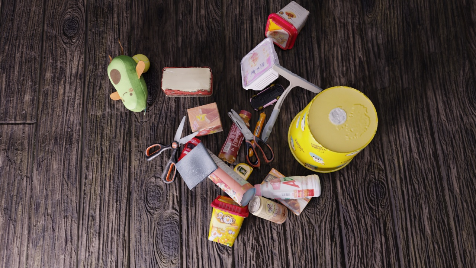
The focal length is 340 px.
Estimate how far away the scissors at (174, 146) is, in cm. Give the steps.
Edges: (145, 154), (185, 119)
Actual size across the line of sight ≈ 17.1 cm
Apparent size = sqrt((185 - 145)^2 + (154 - 119)^2) = 53 px
Depth = focal length * actual size / apparent size = 340 * 17.1 / 53 = 109.7 cm
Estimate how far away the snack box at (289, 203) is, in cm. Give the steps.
Edges: (266, 176), (305, 207)
Actual size across the line of sight ≈ 15.9 cm
Apparent size = sqrt((305 - 266)^2 + (207 - 176)^2) = 50 px
Depth = focal length * actual size / apparent size = 340 * 15.9 / 50 = 108.1 cm
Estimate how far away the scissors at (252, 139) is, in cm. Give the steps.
Edges: (233, 109), (258, 167)
Actual size across the line of sight ≈ 20.0 cm
Apparent size = sqrt((258 - 233)^2 + (167 - 109)^2) = 63 px
Depth = focal length * actual size / apparent size = 340 * 20.0 / 63 = 107.9 cm
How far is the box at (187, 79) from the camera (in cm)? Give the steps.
Edges: (161, 82), (213, 81)
Actual size across the line of sight ≈ 17.4 cm
Apparent size = sqrt((213 - 161)^2 + (82 - 81)^2) = 52 px
Depth = focal length * actual size / apparent size = 340 * 17.4 / 52 = 113.8 cm
